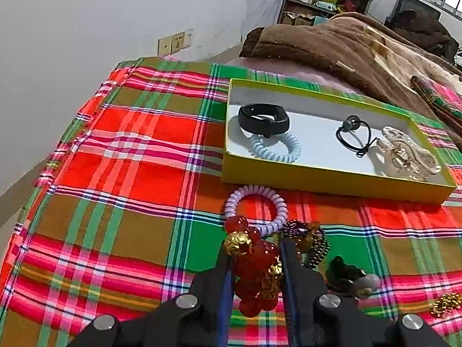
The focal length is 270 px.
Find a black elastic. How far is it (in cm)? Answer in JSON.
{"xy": [254, 120], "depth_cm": 27.9}
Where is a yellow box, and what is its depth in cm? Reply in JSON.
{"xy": [241, 167], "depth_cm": 23.0}
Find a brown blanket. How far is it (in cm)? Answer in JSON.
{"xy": [353, 46], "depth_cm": 65.2}
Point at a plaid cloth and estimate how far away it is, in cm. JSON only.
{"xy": [117, 225], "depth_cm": 19.0}
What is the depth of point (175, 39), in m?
1.107
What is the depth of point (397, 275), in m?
0.206
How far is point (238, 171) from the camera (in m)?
0.232
